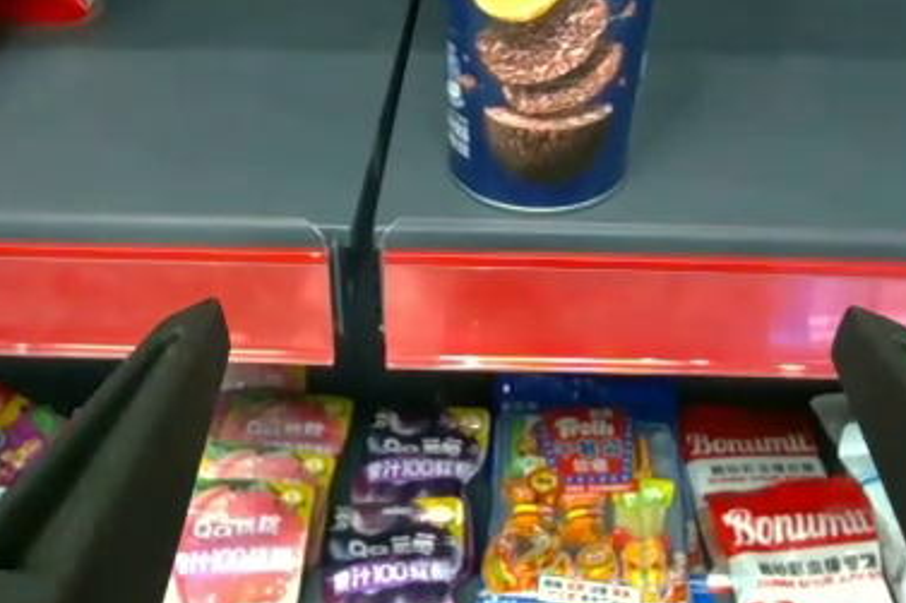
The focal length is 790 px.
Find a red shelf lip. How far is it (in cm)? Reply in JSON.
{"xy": [486, 308], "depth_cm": 26.1}
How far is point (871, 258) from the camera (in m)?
0.257
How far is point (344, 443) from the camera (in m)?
0.695
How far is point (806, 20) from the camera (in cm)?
38.7
